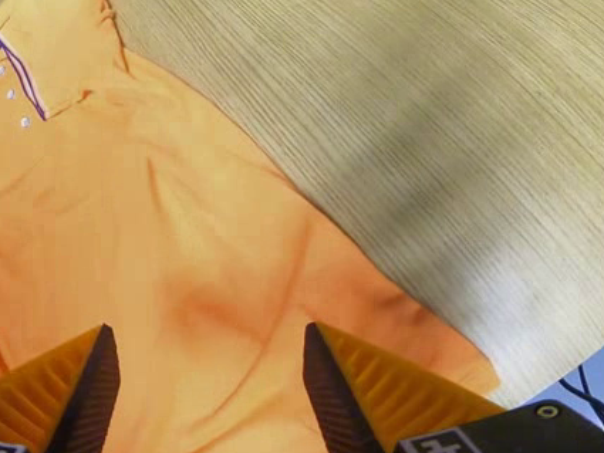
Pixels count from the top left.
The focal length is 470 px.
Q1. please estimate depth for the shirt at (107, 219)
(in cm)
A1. ~28.2 centimetres

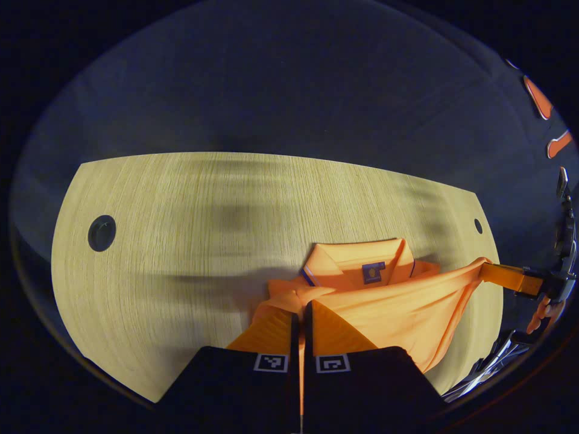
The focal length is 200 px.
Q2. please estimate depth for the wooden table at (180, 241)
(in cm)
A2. ~21.1 centimetres

